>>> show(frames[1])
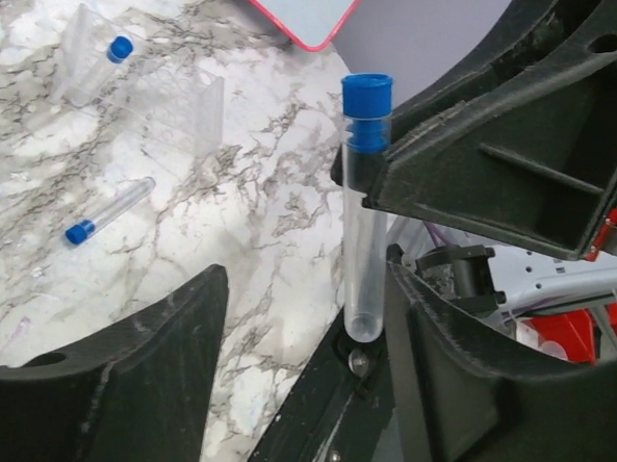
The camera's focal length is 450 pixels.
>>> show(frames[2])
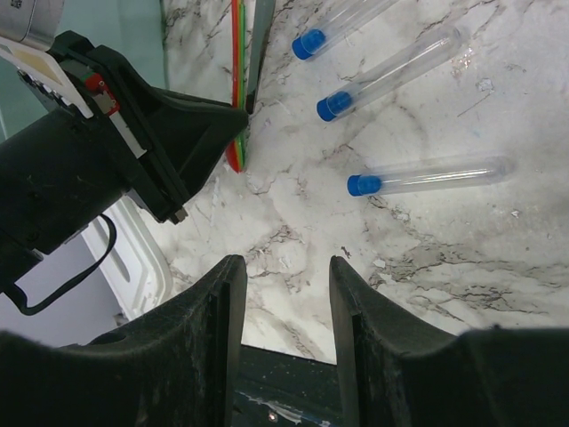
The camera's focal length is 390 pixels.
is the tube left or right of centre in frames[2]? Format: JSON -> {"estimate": "right"}
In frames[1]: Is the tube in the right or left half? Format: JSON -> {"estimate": "left"}
